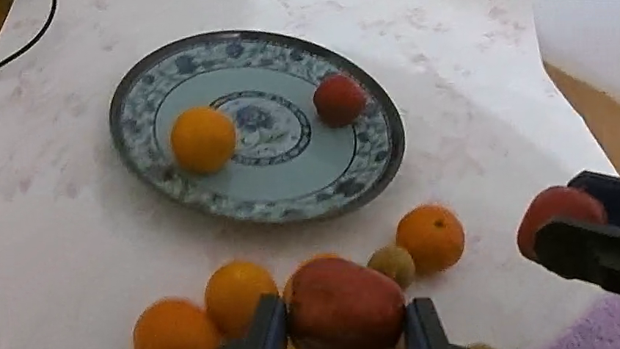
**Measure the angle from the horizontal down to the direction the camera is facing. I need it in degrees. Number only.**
46

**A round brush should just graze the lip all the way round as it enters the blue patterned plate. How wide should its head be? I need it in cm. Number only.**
16

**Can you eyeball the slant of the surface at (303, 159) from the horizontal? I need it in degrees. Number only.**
2

